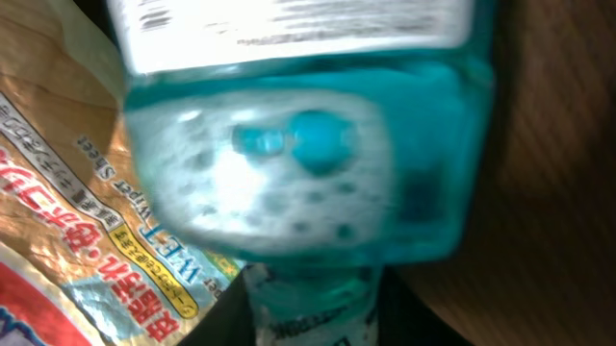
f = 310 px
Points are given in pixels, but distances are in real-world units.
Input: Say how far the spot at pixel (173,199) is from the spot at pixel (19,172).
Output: I'd say 4.6 centimeters.
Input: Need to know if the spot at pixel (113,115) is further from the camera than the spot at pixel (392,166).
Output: yes
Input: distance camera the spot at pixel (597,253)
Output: It's about 7.9 centimeters away.
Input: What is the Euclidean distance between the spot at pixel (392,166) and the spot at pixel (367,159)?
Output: My estimate is 0.5 centimeters.
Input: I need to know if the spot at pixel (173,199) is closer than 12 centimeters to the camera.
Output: yes
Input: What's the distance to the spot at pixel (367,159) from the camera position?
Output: I'd estimate 5.7 centimeters.
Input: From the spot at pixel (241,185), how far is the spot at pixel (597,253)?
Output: That's roughly 9.1 centimeters.
